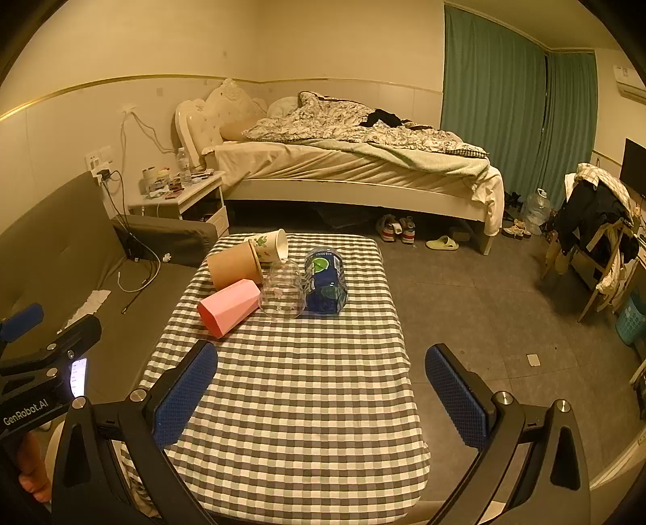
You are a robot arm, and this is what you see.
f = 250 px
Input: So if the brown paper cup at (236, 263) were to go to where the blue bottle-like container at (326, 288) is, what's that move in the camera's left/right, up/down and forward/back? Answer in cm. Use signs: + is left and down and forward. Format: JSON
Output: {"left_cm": -15.3, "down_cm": 4.0, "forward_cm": -2.7}
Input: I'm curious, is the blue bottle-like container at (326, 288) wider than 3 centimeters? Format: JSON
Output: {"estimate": true}
